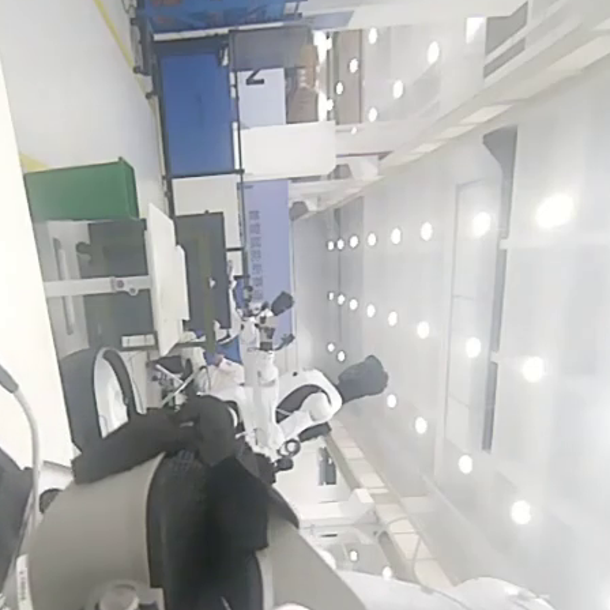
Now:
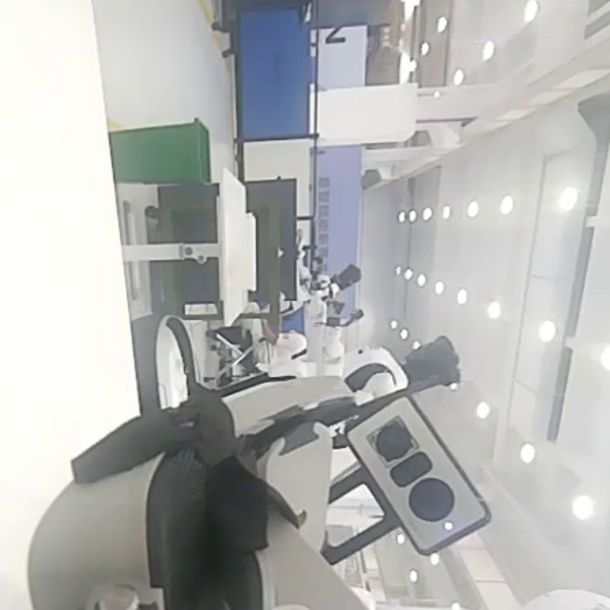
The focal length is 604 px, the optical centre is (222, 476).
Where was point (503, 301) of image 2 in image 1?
[430, 321]
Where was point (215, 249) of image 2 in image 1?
[147, 282]
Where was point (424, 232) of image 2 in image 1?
[352, 259]
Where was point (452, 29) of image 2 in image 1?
[363, 70]
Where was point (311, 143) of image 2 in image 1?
[237, 178]
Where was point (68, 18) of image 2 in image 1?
out of view
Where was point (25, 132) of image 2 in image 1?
out of view
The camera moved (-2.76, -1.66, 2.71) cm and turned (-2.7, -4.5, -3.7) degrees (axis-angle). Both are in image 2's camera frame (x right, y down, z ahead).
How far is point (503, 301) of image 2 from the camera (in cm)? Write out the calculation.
Same point in image 1: (430, 321)
Lens distortion: small
Without the rotation = (430, 321) rotated by (2.7, 4.5, 3.7) degrees = (499, 301)
Disparity in x = 499 - 503 = -4 px, too small to triangulate
Depth ≈ 660.6 cm
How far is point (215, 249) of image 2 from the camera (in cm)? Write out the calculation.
Same point in image 1: (147, 282)
Lens distortion: small
Without the rotation = (147, 282) rotated by (2.7, 4.5, 3.7) degrees = (208, 248)
Disparity in x = 208 - 215 = -7 px, too small to triangulate
Depth ≈ 232.9 cm
